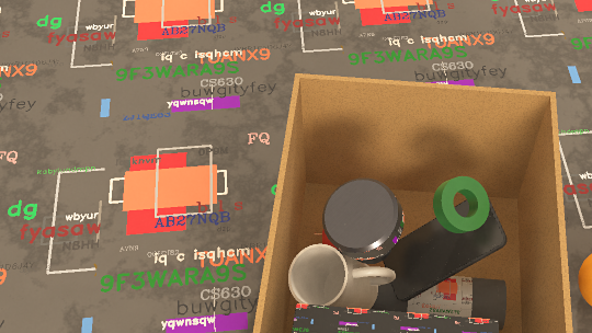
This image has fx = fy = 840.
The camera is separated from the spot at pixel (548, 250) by 35.0 in.
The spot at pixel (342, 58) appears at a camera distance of 50.6 in.
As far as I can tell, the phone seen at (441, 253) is 37.8 in from the camera.
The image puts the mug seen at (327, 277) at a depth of 39.6 in.
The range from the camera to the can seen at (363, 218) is 35.1 in.
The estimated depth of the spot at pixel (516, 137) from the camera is 39.9 in.
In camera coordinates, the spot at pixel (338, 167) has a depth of 43.8 in.
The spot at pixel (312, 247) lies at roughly 36.3 in from the camera.
